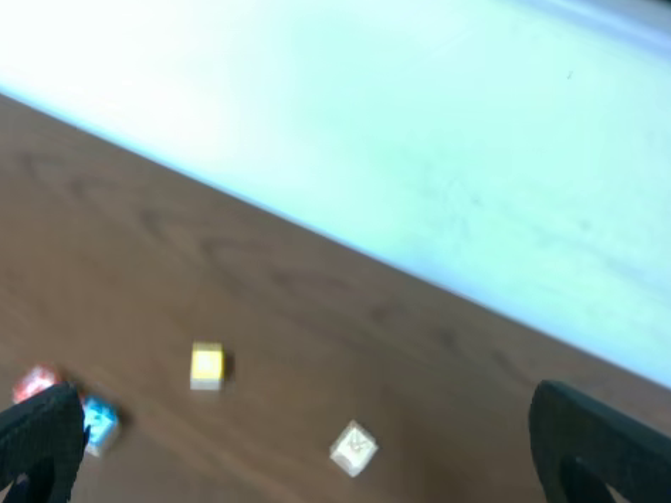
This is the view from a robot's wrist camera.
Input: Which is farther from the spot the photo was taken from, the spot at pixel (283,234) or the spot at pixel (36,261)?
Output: the spot at pixel (283,234)
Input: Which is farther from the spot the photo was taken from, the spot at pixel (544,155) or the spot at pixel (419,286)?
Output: the spot at pixel (419,286)
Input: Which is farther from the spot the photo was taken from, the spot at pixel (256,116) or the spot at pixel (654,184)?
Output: the spot at pixel (256,116)
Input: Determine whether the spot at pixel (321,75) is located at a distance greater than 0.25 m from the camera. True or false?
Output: true
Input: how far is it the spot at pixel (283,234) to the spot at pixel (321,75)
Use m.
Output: approx. 0.220 m
